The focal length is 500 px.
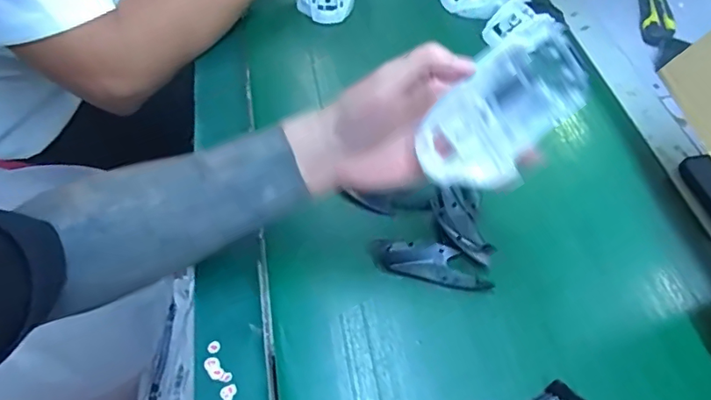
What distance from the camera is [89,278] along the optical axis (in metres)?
0.348

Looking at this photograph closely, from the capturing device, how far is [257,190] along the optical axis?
0.345m

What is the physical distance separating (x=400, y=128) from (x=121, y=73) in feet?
1.086

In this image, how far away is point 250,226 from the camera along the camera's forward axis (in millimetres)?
363

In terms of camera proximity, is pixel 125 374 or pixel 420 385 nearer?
pixel 420 385

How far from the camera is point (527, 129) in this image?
0.320m

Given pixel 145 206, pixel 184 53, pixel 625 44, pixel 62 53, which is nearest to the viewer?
pixel 145 206

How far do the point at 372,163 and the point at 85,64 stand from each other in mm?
327

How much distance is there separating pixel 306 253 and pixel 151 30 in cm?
26.7

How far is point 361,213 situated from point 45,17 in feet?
1.082

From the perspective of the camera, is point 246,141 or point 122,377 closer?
point 246,141

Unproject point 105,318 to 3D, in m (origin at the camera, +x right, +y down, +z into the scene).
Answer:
(-0.249, 0.119, 0.523)

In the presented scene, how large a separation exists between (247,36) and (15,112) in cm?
37.1

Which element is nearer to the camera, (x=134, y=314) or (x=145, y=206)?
(x=145, y=206)

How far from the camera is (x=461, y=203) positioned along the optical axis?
1.461ft

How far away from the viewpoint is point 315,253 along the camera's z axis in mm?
432

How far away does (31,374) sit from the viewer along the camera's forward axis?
1.679ft

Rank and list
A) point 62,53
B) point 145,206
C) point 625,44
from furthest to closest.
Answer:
point 625,44 → point 62,53 → point 145,206

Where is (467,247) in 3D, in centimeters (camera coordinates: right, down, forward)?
(9.6, 4.0, 41.6)

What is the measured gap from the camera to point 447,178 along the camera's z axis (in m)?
0.333

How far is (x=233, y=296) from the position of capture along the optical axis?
397 millimetres

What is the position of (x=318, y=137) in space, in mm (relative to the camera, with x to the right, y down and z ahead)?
(-24, -41, 326)

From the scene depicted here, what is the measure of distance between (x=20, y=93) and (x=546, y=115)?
0.700 meters
